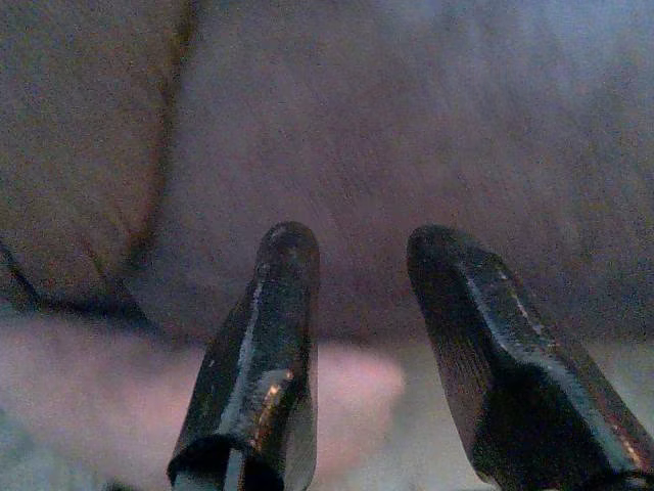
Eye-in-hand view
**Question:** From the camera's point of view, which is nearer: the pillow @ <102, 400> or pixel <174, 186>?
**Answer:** pixel <174, 186>

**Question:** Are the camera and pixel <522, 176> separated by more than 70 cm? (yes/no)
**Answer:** no

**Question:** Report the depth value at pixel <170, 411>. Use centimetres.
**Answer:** approximately 38.8 cm

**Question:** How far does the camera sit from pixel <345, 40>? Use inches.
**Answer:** approximately 11.9 in

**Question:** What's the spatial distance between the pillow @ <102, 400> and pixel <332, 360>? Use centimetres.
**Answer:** approximately 22.9 cm

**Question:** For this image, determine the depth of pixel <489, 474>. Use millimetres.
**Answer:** approximately 68 mm

